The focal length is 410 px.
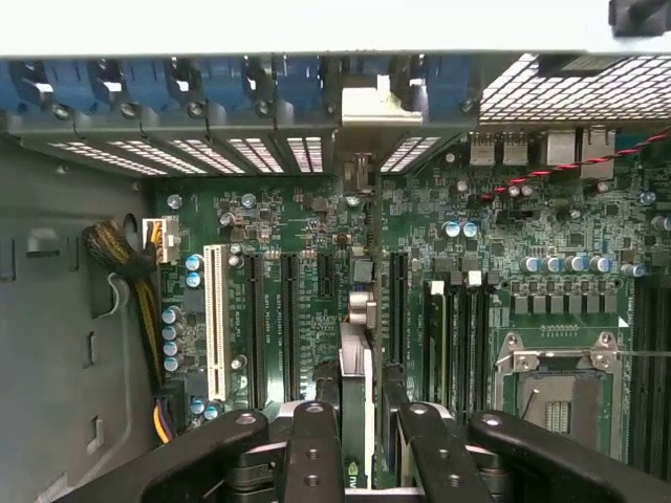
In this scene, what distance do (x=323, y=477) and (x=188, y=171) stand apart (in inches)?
6.81

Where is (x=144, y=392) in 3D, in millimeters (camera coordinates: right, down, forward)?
(-107, 76, 230)

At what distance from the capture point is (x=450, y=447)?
3.42 inches

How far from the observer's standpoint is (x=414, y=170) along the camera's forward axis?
222 mm

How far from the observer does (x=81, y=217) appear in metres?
0.173

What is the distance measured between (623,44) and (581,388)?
213 mm

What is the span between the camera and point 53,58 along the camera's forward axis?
0.085 metres

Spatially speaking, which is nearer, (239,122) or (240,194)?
(239,122)

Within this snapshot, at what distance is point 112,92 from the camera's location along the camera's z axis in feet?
0.392

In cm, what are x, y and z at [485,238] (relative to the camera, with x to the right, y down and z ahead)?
(8.7, -1.0, 23.6)

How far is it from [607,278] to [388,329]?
0.431 ft

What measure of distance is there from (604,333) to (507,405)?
0.070 m

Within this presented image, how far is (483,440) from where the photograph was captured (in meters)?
0.097

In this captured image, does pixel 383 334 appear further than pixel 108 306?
Yes

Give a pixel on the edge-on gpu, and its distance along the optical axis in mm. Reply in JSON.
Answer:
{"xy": [358, 362], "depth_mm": 138}

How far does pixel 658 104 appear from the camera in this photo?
16.3 cm

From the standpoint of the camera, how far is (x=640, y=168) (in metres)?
0.235

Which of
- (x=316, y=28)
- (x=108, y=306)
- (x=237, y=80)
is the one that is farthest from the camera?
(x=108, y=306)

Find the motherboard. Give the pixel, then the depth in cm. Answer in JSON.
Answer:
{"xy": [524, 304], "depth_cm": 23.0}
